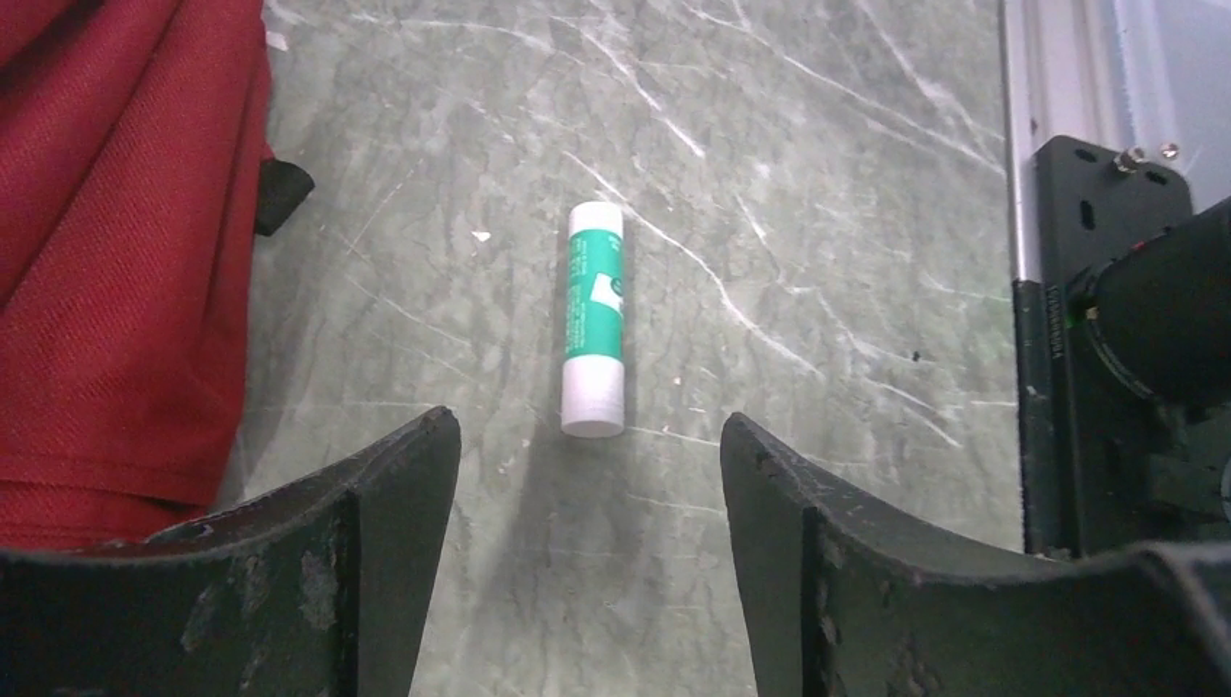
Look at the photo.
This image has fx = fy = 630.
**What width must the gripper clear to close on the glue stick @ (591, 395)?**
1.8 centimeters

**What is the depth value of the glue stick @ (591, 395)?**
19.3 centimeters

